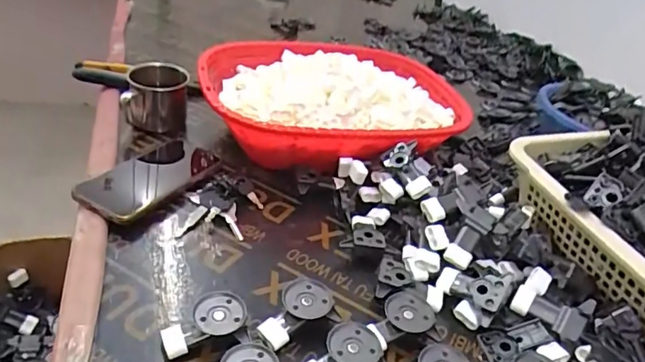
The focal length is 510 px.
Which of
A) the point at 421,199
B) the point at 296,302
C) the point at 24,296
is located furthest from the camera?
the point at 24,296

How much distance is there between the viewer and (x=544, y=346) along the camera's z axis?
1.487 ft

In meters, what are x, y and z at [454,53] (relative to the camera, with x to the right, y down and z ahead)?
(0.280, -0.271, 1.089)

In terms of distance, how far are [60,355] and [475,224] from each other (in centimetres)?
39.3

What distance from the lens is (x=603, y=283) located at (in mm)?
482

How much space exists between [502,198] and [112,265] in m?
0.447

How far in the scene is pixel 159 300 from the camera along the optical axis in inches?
17.67

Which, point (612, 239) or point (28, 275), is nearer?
point (612, 239)

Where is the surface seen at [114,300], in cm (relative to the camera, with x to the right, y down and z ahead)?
(-18.1, 10.4, 44.5)

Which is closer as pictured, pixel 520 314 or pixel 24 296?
pixel 520 314

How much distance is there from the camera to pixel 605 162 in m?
0.525

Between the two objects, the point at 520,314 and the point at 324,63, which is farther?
the point at 324,63

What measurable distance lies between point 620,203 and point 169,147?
507 millimetres

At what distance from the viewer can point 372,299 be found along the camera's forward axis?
497mm

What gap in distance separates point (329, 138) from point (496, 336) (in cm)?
26.5

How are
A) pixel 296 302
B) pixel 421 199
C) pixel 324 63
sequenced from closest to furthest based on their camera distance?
pixel 296 302, pixel 421 199, pixel 324 63

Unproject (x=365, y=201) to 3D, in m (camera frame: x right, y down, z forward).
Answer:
(0.050, 0.025, 0.602)

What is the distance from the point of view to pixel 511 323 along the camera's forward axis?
18.56 inches

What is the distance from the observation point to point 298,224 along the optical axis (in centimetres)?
56.6

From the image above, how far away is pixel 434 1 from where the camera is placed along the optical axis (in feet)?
4.495

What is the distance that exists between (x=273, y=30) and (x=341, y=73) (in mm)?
500

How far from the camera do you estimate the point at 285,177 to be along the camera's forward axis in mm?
600

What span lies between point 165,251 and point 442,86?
1.546ft
